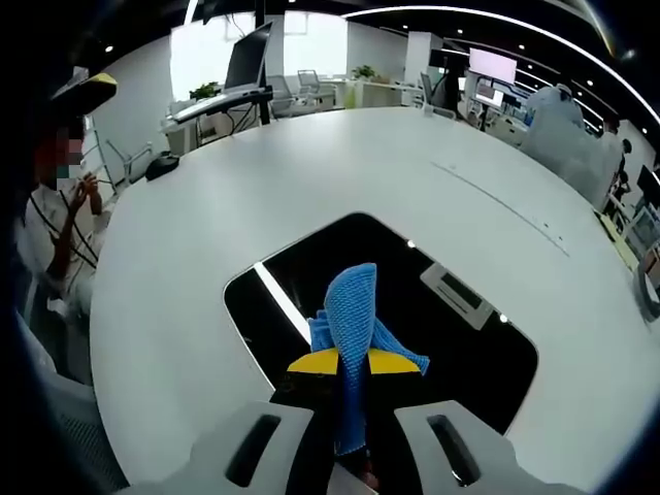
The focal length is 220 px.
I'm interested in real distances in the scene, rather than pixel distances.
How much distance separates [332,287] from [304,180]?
0.660 ft

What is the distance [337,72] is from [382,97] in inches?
58.92

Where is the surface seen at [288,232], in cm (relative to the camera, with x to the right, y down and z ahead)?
(-5.3, -1.9, 20.9)

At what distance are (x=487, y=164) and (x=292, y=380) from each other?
0.527 metres

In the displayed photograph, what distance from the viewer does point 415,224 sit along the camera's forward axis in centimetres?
22.3

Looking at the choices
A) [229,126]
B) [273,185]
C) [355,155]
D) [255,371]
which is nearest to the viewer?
[255,371]

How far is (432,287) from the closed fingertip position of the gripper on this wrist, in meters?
0.075

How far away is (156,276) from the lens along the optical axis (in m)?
0.165

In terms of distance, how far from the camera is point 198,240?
201 mm

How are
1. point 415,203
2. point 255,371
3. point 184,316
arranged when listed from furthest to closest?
point 415,203 > point 184,316 > point 255,371

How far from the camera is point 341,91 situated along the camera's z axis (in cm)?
337.6

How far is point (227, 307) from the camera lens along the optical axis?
14.6 cm

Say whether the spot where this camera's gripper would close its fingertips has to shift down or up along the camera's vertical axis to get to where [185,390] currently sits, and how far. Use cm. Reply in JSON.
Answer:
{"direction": "down", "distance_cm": 4.3}

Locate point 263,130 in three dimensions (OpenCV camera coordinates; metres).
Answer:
(-0.209, -0.322, 0.484)

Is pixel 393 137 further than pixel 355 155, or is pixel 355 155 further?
pixel 393 137

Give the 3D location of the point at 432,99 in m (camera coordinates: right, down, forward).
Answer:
(0.886, -1.504, 1.618)

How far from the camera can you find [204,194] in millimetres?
267

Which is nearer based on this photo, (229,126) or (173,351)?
(173,351)

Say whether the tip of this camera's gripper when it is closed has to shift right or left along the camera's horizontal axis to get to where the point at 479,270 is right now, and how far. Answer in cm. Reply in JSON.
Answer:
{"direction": "right", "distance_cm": 12.0}

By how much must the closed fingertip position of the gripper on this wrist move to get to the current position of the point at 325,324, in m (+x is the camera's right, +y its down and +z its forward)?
(-0.022, -0.010, 0.004)

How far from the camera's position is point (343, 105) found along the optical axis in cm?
347.6

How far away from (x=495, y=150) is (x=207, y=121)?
402.3cm

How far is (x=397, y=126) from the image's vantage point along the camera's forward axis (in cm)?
51.8

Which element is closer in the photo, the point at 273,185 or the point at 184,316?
the point at 184,316

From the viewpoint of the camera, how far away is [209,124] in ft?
9.032

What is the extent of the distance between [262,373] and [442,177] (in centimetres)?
34.3

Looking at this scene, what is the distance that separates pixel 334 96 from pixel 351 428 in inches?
182.23
